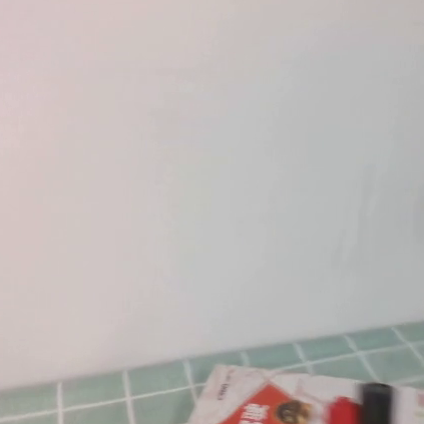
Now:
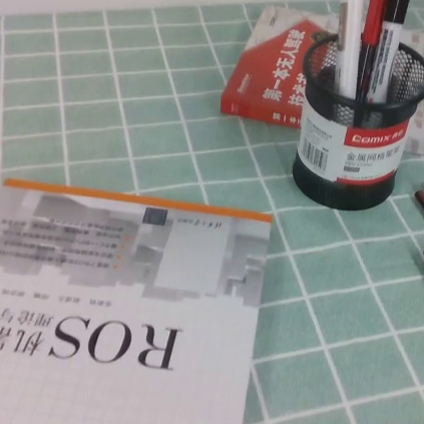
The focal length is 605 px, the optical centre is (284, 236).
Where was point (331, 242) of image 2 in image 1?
out of view
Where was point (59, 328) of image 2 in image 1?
out of view
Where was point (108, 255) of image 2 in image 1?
out of view
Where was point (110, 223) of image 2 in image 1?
out of view
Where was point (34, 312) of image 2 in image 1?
out of view
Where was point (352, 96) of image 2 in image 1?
out of view
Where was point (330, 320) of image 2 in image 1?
out of view
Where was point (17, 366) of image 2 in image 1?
out of view
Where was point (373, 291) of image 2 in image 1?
out of view
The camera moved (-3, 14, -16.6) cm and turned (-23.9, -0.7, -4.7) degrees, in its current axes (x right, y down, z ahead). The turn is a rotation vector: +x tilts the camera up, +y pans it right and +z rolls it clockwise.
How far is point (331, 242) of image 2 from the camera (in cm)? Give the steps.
Same point in image 1: out of view, so can't triangulate
Estimated depth ≈ 44.7 cm
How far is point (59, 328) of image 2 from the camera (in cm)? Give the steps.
Same point in image 1: out of view, so can't triangulate
Estimated depth ≈ 35.6 cm
